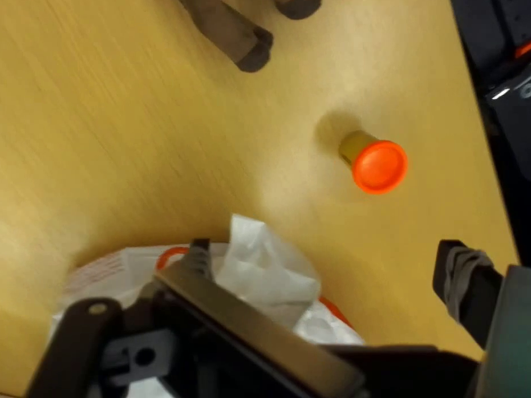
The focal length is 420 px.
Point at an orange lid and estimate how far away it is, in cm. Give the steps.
Position in the image: (380, 167)
Edge pixels: (360, 187), (400, 147)
Span in the image = √((400 − 360)² + (187 − 147)²) = 57 px
Real span ≈ 5.0 cm
Distance = focal length × real span ÷ span in the image = 420 × 5.0 ÷ 57 = 36.8 cm
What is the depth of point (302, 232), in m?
0.457
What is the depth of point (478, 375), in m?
0.086
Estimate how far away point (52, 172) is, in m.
0.380
